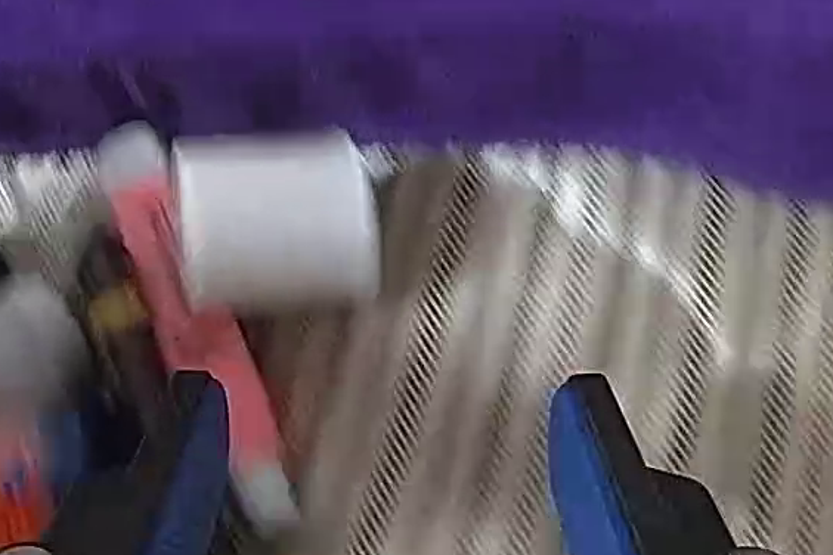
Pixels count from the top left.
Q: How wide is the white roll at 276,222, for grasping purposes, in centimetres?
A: 3.3
